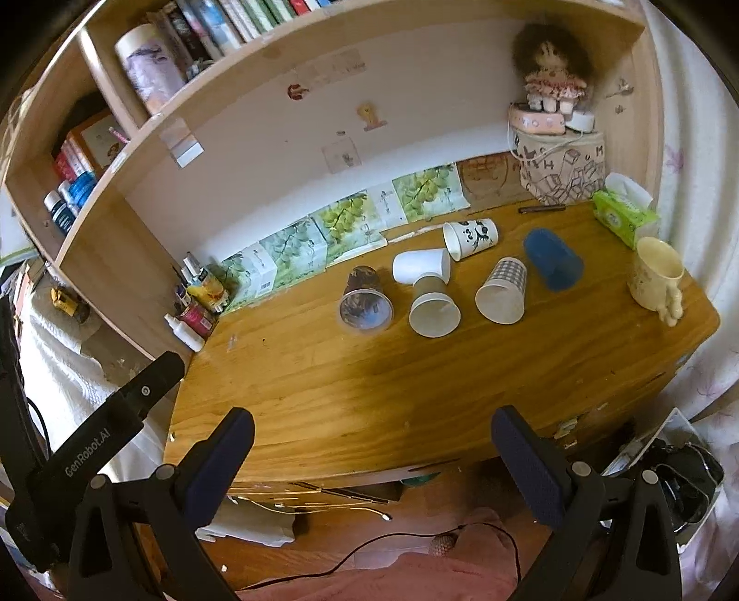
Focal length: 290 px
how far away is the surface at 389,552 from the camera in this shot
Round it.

~79 cm

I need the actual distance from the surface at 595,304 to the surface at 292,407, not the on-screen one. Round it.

~50 cm

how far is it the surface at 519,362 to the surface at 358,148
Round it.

~51 cm

